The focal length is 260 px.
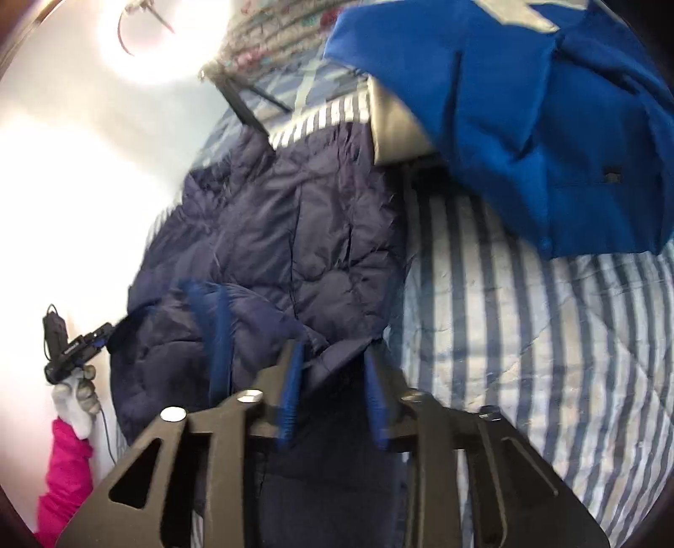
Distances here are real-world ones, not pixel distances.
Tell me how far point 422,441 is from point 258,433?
0.144 ft

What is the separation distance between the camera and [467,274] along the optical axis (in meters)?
0.158

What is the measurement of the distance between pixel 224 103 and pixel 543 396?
1.141m

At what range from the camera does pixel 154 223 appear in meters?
0.565

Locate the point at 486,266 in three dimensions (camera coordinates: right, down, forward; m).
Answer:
(0.102, -0.011, 0.152)

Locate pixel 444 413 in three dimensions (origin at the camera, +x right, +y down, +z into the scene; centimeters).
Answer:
(3.2, 3.8, 6.4)

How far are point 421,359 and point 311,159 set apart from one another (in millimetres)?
230

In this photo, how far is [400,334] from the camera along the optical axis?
0.163 metres

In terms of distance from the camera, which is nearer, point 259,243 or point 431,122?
point 431,122

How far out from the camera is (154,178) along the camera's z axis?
55.7 cm

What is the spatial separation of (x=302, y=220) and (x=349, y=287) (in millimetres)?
84

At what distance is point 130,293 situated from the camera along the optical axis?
1.450 ft

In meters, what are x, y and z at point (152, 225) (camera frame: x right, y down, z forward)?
(-0.470, -0.147, 0.558)

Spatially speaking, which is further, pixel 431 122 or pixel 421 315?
pixel 421 315

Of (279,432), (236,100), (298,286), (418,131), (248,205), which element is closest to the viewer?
(279,432)

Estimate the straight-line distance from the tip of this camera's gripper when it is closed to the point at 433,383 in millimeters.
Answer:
66

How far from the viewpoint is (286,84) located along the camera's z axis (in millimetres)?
547

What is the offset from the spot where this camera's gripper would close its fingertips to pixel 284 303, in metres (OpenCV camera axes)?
(-0.037, -0.021, 0.063)

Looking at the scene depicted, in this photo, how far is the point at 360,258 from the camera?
0.173 m

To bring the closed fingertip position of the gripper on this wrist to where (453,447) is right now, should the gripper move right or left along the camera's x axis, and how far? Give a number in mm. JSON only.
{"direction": "right", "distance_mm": 29}

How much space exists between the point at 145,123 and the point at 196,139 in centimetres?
19.9

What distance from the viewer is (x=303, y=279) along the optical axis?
0.636 ft

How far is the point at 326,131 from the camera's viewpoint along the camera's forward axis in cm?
27.2

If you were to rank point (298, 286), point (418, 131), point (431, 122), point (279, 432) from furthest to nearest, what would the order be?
point (298, 286)
point (418, 131)
point (431, 122)
point (279, 432)

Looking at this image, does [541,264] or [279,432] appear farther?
[541,264]

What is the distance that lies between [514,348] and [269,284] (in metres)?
0.182

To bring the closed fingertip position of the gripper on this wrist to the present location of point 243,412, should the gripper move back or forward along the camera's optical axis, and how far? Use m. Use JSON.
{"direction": "back", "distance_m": 0.064}
